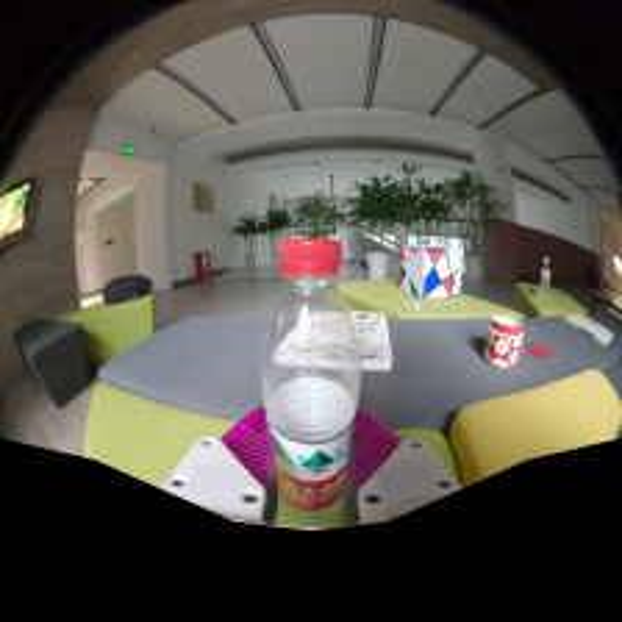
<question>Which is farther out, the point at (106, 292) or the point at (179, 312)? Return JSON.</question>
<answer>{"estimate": "point at (179, 312)"}</answer>
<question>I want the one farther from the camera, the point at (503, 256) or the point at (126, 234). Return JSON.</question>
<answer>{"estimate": "point at (126, 234)"}</answer>
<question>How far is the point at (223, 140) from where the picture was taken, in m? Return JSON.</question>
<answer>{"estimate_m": 3.88}</answer>
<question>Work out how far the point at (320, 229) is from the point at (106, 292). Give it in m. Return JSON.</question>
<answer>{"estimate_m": 5.47}</answer>
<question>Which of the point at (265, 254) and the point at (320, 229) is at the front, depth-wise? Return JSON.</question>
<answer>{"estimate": "point at (320, 229)"}</answer>
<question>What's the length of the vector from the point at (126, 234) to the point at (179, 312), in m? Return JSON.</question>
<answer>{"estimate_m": 5.71}</answer>
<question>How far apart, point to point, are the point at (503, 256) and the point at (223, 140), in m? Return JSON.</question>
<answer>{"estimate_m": 6.09}</answer>
